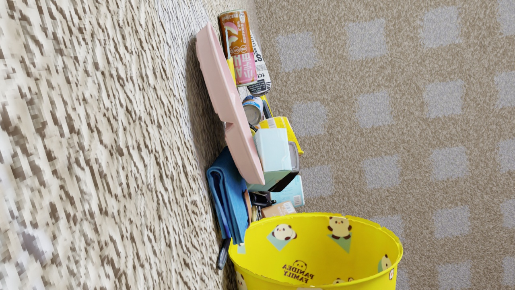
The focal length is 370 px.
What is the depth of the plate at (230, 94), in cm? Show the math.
Opposite edges: (200, 30), (256, 184)
Real size across the line of sight ≈ 22.5 cm
Size in pixels = √((256 - 200)² + (184 - 30)²) = 164 px
Distance from the camera = focal length × real size / size in pixels = 370 × 22.5 / 164 = 50.8 cm
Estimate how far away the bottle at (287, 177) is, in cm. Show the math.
Opposite edges: (294, 142), (272, 192)
Real size across the line of sight ≈ 11.4 cm
Size in pixels = √((294 - 272)² + (192 - 142)²) = 55 px
Distance from the camera = focal length × real size / size in pixels = 370 × 11.4 / 55 = 76.7 cm
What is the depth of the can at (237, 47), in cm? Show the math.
Opposite edges: (231, 10), (244, 85)
Real size across the line of sight ≈ 15.5 cm
Size in pixels = √((244 - 231)² + (85 - 10)²) = 76 px
Distance from the camera = focal length × real size / size in pixels = 370 × 15.5 / 76 = 75.5 cm
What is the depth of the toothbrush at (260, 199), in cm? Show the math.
Opposite edges: (248, 195), (276, 202)
Real size across the line of sight ≈ 6.1 cm
Size in pixels = √((276 - 248)² + (202 - 195)²) = 29 px
Distance from the camera = focal length × real size / size in pixels = 370 × 6.1 / 29 = 77.8 cm
